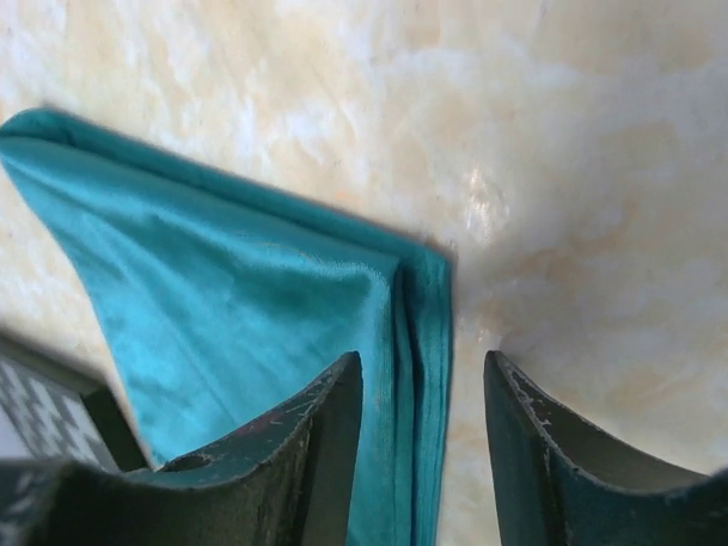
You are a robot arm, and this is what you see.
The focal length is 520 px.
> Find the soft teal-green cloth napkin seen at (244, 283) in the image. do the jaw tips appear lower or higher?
In the image, the jaw tips appear lower than the soft teal-green cloth napkin seen at (244, 283).
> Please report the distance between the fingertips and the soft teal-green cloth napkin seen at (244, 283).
Close to 9.0 cm.
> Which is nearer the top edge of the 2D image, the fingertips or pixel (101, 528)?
The fingertips are closer to the top edge than pixel (101, 528).
